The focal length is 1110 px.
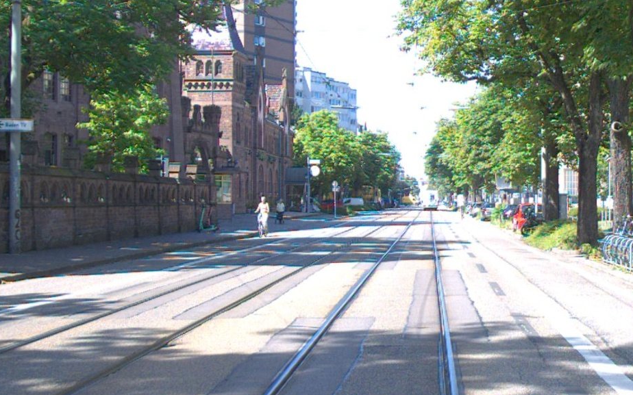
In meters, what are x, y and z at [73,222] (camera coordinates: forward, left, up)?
(34.70, 7.28, -0.70)

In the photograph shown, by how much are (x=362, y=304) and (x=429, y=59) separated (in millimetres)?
23296

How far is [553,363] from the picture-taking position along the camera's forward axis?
10193mm

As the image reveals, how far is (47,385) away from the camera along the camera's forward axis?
944cm

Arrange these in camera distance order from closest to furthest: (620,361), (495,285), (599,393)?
(599,393)
(620,361)
(495,285)

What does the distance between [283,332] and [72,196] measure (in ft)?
75.9

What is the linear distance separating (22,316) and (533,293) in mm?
7869

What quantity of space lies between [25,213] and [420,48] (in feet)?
58.3

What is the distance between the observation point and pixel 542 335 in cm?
1213

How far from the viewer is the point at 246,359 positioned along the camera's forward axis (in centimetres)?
1064

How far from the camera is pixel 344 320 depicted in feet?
45.7

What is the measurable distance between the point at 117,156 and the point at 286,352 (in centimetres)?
3560

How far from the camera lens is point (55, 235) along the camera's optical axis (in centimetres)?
3307

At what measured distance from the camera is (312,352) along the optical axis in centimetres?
1135

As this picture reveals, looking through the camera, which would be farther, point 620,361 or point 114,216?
point 114,216

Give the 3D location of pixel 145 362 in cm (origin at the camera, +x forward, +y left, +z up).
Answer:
(1052, 156, -145)

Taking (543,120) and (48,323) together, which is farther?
(543,120)

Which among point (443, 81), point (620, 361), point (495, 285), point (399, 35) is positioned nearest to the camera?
point (620, 361)

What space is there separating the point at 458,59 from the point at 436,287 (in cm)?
2370

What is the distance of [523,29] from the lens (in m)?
36.1

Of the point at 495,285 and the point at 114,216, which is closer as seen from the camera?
the point at 495,285

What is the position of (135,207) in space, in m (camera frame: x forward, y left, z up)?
(41.78, 6.56, -0.34)

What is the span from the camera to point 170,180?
156 ft
